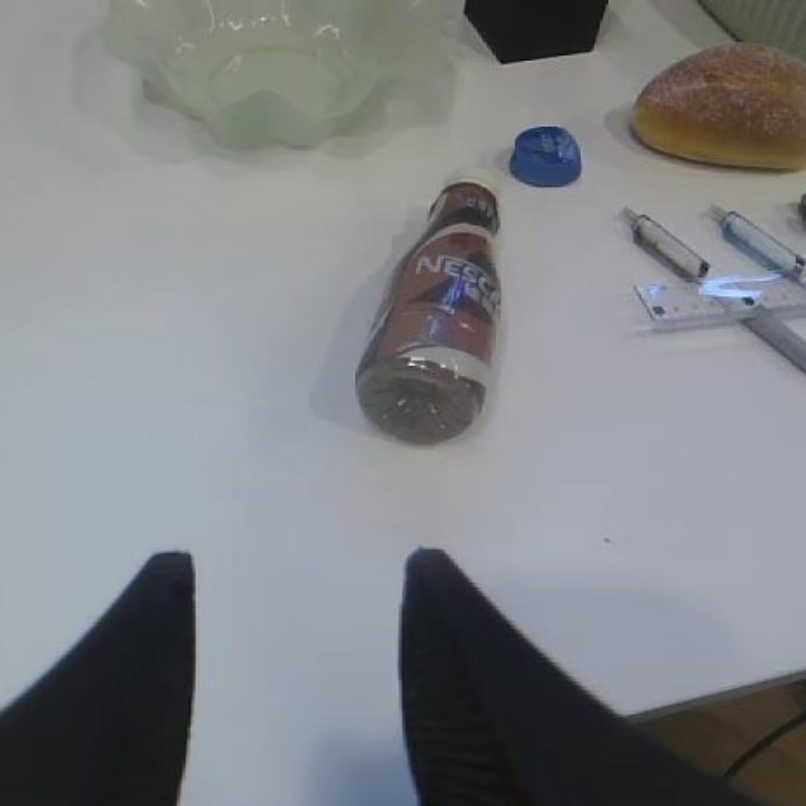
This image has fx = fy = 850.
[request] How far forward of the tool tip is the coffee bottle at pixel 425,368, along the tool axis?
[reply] 241 mm
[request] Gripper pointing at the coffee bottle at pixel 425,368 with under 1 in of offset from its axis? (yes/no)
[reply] No
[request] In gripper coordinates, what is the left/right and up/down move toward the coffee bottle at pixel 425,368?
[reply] Right 57 mm; down 50 mm
